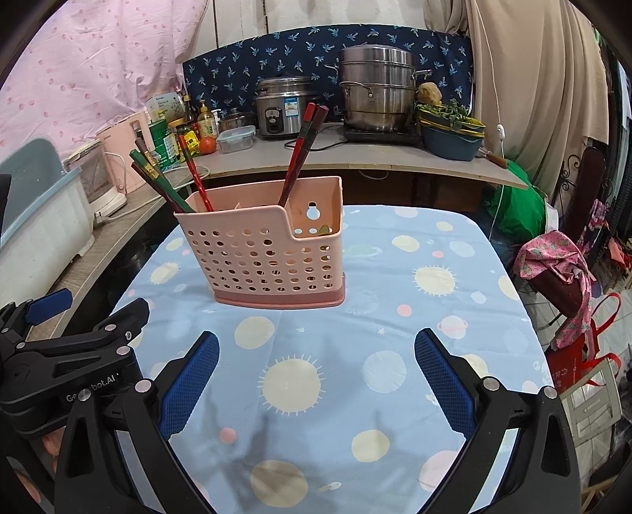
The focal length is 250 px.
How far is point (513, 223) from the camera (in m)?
0.702
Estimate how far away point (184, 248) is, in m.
0.439
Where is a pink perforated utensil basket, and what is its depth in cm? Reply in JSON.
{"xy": [262, 254], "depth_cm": 25.7}
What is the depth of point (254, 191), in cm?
27.5
